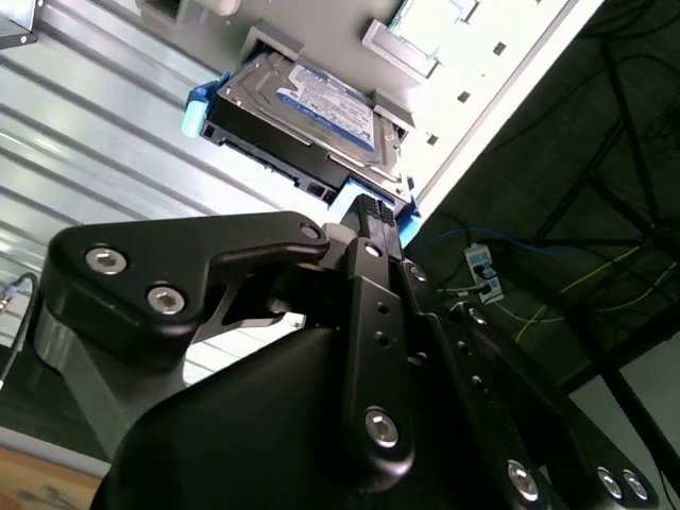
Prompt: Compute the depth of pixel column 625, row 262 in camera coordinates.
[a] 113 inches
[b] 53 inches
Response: [b] 53 inches

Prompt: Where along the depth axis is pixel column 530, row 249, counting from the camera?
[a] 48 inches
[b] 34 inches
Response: [a] 48 inches

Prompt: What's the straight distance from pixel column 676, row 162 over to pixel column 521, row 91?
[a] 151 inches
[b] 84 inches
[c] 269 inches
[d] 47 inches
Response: [d] 47 inches

